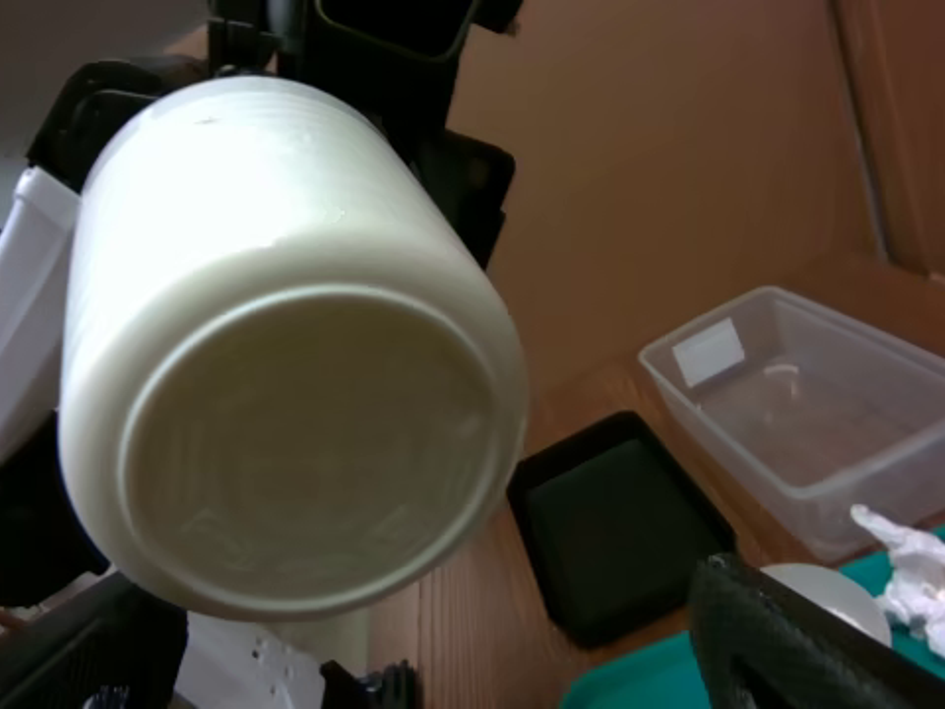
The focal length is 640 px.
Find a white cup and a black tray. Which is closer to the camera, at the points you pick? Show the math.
White cup: at (294, 386), depth ≈ 6.7 cm
Black tray: at (617, 518), depth ≈ 70.5 cm
Depths: 6.7 < 70.5
Answer: white cup
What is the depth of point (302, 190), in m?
0.074
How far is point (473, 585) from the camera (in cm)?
72.9
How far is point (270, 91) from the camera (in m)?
0.113
